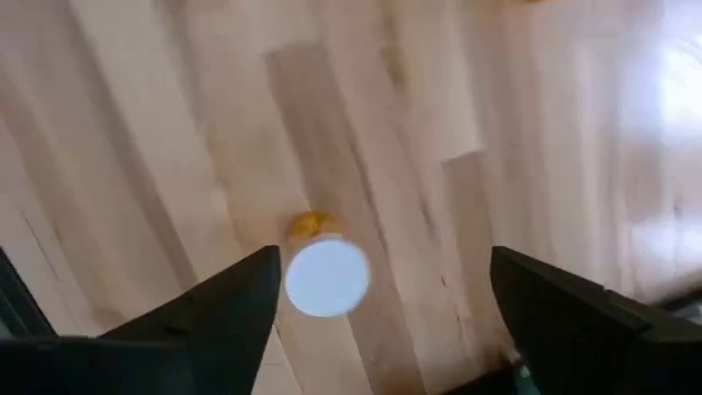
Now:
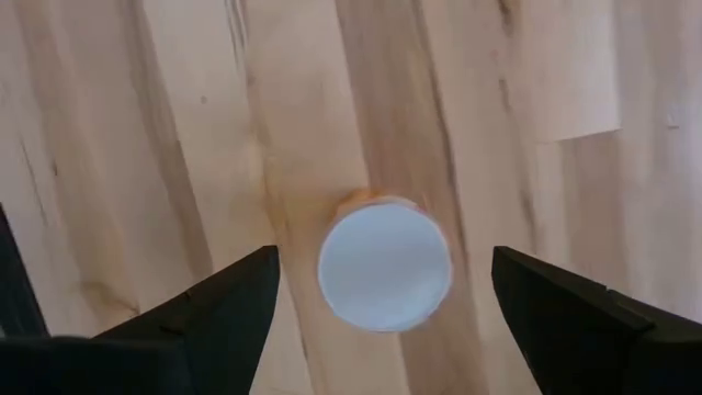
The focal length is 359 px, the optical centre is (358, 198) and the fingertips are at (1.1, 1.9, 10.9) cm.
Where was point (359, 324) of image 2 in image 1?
[317, 315]
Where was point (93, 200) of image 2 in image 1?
[93, 248]
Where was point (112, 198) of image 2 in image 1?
[109, 244]
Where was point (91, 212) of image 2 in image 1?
[93, 257]
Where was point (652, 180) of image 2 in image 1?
[506, 185]
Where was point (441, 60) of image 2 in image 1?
[354, 116]
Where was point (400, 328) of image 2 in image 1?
[346, 313]
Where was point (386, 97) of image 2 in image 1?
[316, 146]
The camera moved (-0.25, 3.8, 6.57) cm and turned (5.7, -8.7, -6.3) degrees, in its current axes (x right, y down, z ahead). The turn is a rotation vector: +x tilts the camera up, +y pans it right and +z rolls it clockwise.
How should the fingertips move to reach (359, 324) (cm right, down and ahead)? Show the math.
In image 1: (317, 315)
Lens distortion: small
Without the rotation = (317, 315) rotated by (-5.7, 8.7, 6.3) degrees = (356, 352)
Parallax in y = 352 − 324 = 28 px
Pixels from centre = 352 − 198 = 154 px
Depth = (focal length × move down − pixels from centre × move ahead) / parallax = (359 × 3.8 − 154 × 6.57) / 28 = (1364.2 − 1011.78) / 28 = 352.42 / 28 = 12.6 cm
Right of the camera = (x − centre x) × depth / focal length = (359 − 358) × 12.6 / 359 = 0.0 cm
Down from the camera = (y − centre y) × depth / focal length = (324 − 198) × 12.6 / 359 = 4.4 cm
Offset = (right, down, depth) − fingertips = (0.0, 4.4, 12.6) − (1.1, 1.9, 10.9) = (-1.1, 2.5, 1.7) cm
Between the fingers? no
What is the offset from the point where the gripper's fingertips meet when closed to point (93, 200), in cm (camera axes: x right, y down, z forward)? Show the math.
In image 1: (93, 248)
Lens distortion: small
Without the rotation = (93, 248) rotated by (-5.7, 8.7, 6.3) degrees = (161, 254)
Parallax in x = 161 − 93 = 68 px
Pixels from centre = 161 − 358 = -197 px
Depth = (focal length × move right − pixels from centre × move ahead) / parallax = (359 × (-0.25) − (-197) × 6.57) / 68 = (-89.75 − (-1294.29)) / 68 = 1204.54 / 68 = 17.7 cm
Right of the camera ≈ -13.3 cm
Down from the camera ≈ 0.1 cm
Offset = (right, down, depth) − fingertips = (-13.3, 0.1, 17.7) − (1.1, 1.9, 10.9) = (-14.4, -1.8, 6.8) cm
Between the fingers? no
